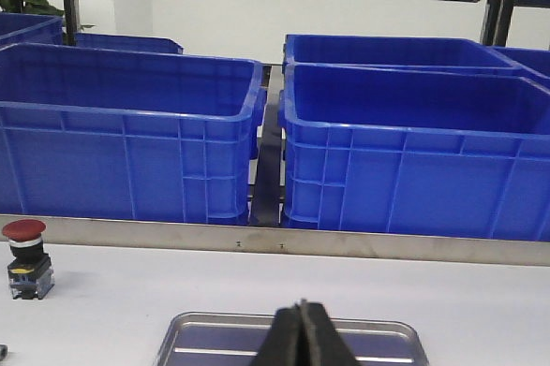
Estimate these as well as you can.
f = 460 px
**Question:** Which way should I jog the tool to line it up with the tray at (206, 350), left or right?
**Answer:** left

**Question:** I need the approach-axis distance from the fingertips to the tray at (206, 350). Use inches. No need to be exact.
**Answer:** about 10 inches

